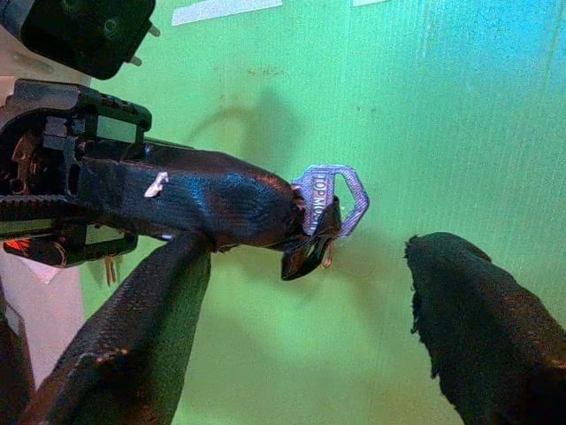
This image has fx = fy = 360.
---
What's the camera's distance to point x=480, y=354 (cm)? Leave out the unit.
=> 7.0
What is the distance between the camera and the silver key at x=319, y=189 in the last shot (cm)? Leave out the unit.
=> 10.8
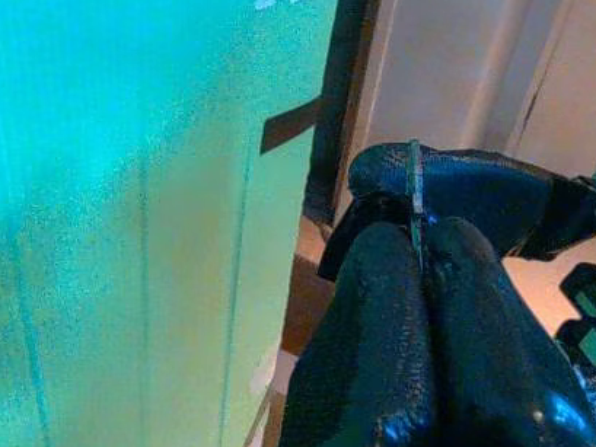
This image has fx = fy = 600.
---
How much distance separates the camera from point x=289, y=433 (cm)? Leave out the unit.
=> 6.6
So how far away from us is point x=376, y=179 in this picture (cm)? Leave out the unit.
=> 12.3
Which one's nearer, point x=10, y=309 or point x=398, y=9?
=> point x=10, y=309
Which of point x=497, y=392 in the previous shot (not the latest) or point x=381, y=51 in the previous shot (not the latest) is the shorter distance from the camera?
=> point x=497, y=392 in the previous shot (not the latest)
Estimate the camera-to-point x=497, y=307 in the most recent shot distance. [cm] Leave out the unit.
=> 6.7
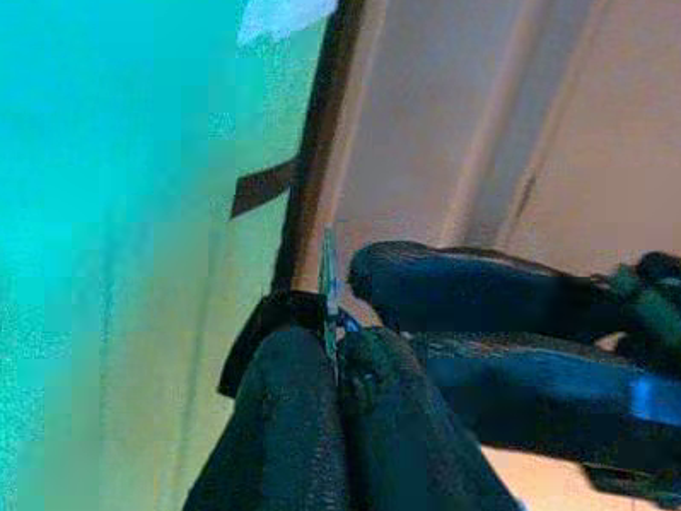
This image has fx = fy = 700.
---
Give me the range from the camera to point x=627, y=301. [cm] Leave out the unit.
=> 18.6
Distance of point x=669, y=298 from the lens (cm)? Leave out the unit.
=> 17.4
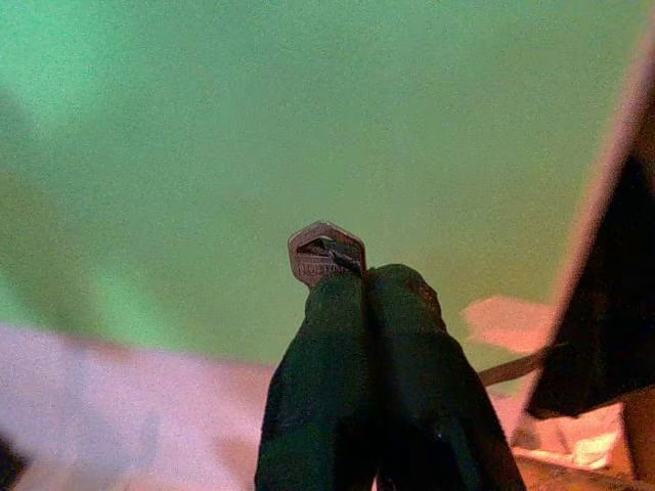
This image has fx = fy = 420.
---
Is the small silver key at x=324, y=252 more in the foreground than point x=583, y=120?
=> yes
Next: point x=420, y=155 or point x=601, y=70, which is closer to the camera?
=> point x=601, y=70
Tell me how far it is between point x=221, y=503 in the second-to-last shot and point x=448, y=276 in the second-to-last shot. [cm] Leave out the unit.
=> 12.4
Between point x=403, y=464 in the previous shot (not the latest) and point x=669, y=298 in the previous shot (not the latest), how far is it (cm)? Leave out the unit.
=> 13.0
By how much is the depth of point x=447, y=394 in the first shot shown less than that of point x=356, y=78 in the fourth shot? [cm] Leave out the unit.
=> 7.4
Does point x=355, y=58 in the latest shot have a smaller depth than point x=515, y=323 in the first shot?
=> no
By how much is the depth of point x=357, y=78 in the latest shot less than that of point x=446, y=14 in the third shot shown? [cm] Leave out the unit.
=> 78.8
